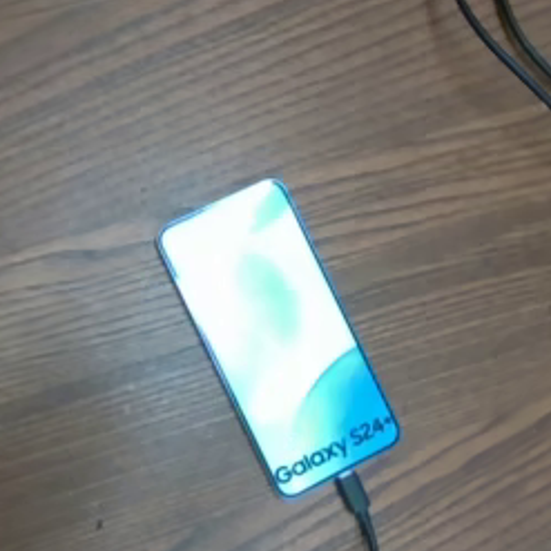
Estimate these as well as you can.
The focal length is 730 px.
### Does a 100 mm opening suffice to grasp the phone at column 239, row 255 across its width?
Yes

